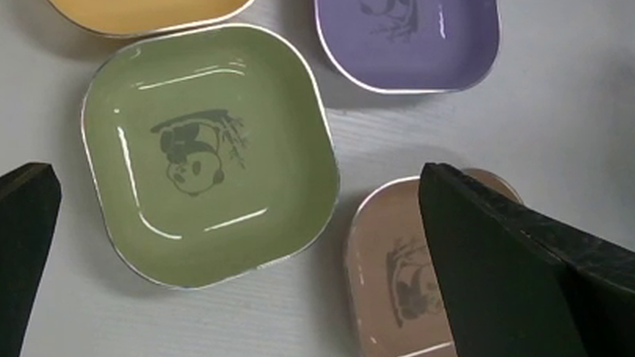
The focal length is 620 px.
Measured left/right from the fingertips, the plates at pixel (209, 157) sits 2.5 centimetres left.
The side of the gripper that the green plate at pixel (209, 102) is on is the left.
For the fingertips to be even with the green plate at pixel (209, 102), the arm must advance 16.5 centimetres.
